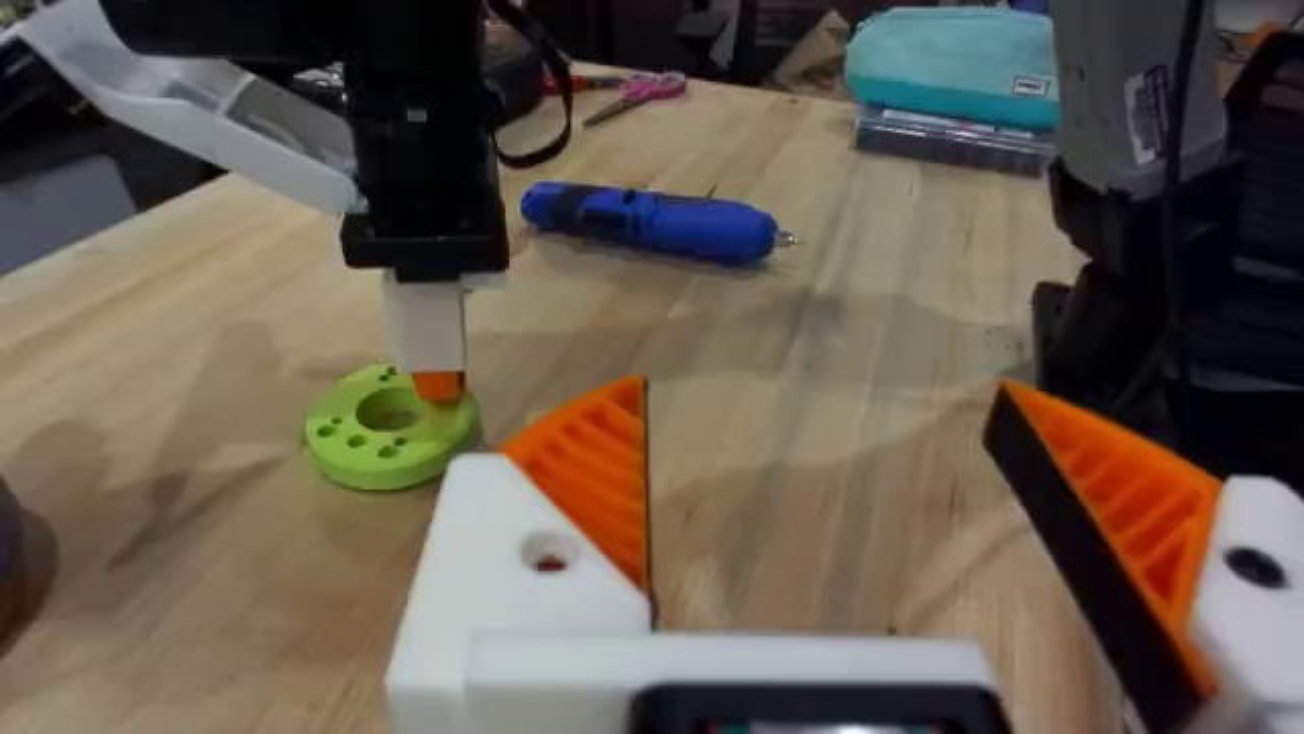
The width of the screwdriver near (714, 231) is 4.3 centimeters.
